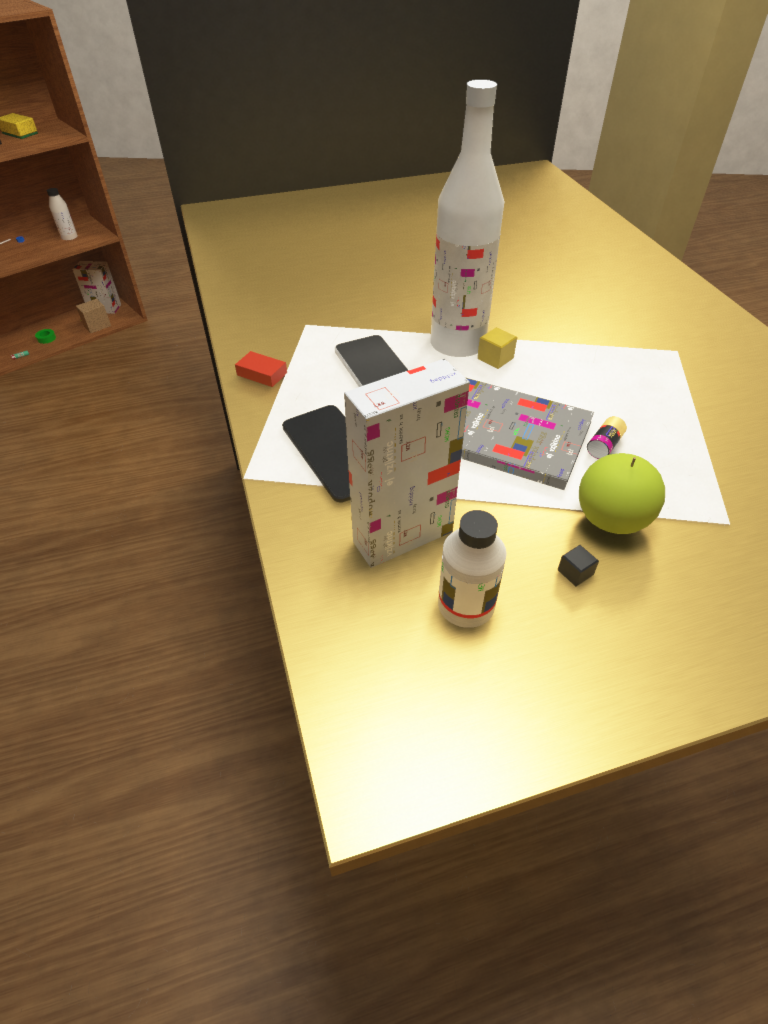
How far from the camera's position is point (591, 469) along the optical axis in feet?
2.04

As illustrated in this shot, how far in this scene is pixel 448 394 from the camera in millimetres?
510

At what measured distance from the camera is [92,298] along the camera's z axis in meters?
2.16

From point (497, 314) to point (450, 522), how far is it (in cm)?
42.9

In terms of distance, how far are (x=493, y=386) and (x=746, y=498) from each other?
304mm

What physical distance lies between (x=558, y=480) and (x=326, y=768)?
0.37 meters

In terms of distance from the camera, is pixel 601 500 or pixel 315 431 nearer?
pixel 601 500

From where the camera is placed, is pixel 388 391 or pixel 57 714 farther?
pixel 57 714

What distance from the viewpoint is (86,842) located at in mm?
1079

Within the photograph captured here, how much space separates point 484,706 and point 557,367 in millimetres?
489

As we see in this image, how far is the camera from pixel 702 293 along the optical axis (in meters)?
0.97

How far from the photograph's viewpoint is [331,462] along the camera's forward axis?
2.306 feet

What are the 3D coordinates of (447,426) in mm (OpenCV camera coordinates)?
(53, -71, 535)

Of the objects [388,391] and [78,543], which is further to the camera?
[78,543]

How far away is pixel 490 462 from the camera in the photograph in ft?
2.31

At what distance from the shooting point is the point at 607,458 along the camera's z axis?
2.028ft

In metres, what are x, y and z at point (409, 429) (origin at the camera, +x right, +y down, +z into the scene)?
(0.020, -0.066, 0.514)
